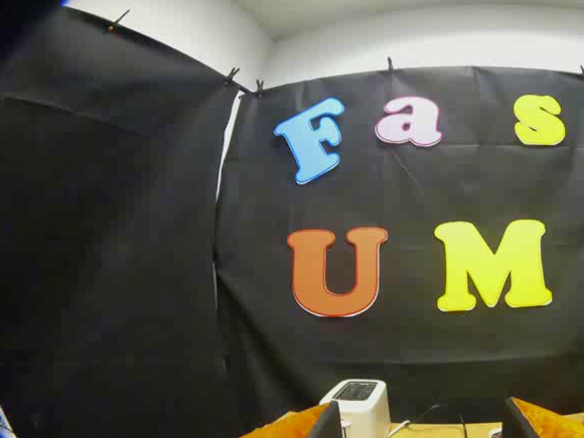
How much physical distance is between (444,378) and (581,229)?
0.649 metres

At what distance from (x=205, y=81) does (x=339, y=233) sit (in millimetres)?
926

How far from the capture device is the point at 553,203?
2.336 feet

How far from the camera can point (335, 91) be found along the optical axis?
114.2 centimetres

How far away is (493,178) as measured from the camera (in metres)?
0.815

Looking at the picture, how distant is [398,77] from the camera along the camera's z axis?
106.4 cm

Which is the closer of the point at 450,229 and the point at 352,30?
the point at 450,229

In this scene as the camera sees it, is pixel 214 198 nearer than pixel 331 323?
No

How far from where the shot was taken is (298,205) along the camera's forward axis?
3.385 feet

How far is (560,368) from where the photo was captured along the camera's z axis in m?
0.550

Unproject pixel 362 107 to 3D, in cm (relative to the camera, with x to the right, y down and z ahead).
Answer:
(21.4, -45.0, 106.4)

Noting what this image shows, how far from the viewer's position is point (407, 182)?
0.918m

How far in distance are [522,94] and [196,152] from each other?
1160 millimetres

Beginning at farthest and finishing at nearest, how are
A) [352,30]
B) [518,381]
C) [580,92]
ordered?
1. [352,30]
2. [580,92]
3. [518,381]

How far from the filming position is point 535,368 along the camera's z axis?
589mm

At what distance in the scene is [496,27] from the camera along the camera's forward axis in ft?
3.627

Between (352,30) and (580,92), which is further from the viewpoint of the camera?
(352,30)

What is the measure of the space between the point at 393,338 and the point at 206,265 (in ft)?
2.080

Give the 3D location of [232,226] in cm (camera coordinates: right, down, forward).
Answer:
(-20.8, 2.1, 109.9)

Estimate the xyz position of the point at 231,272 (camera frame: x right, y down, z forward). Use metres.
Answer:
(-0.210, 0.188, 1.057)

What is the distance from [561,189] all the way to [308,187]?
0.796m

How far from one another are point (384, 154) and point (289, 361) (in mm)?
781

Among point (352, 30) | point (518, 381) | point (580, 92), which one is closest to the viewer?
point (518, 381)
